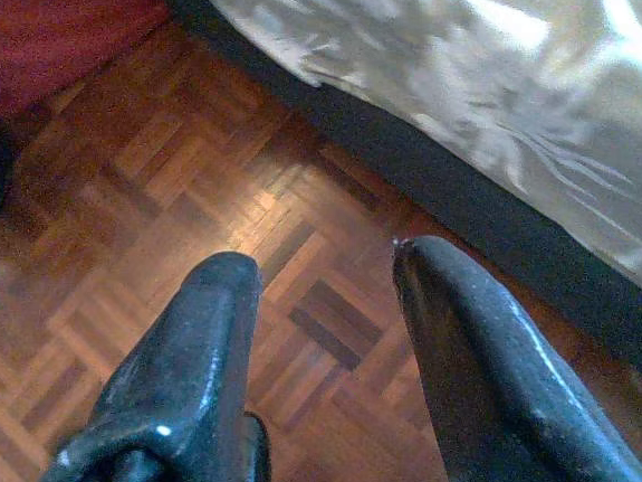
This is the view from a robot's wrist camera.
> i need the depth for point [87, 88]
813 millimetres.
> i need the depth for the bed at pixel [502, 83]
290 millimetres.
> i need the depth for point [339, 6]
338 millimetres.
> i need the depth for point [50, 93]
818 millimetres.
